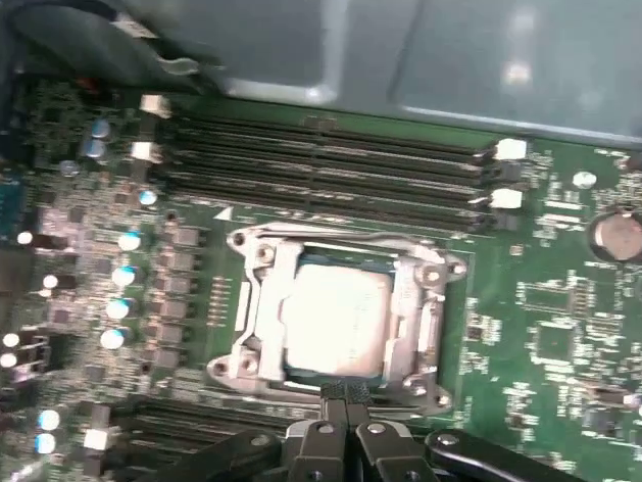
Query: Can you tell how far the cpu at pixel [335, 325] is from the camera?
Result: Maybe 169 millimetres.
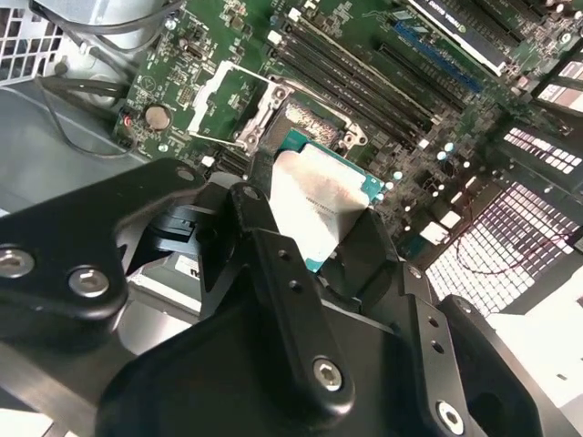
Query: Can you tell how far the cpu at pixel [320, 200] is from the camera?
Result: Maybe 146 millimetres.
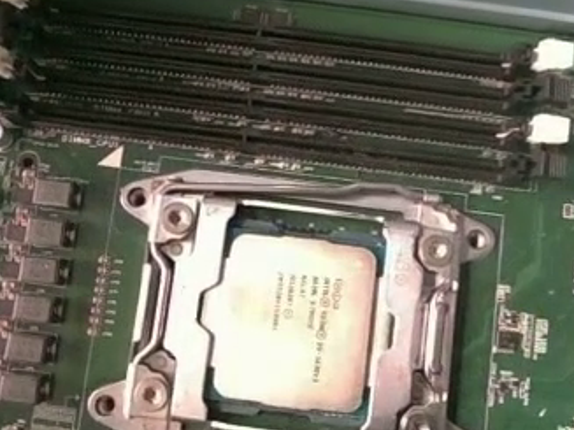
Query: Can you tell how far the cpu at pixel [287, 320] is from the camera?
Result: Maybe 183 millimetres.
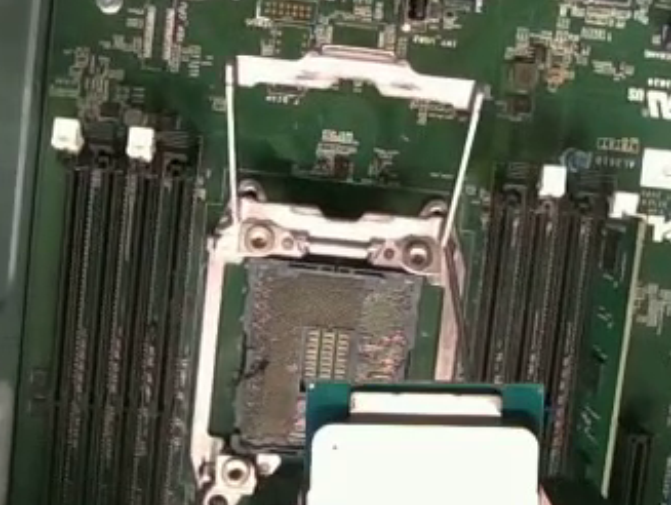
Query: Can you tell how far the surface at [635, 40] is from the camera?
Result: Maybe 237 millimetres.
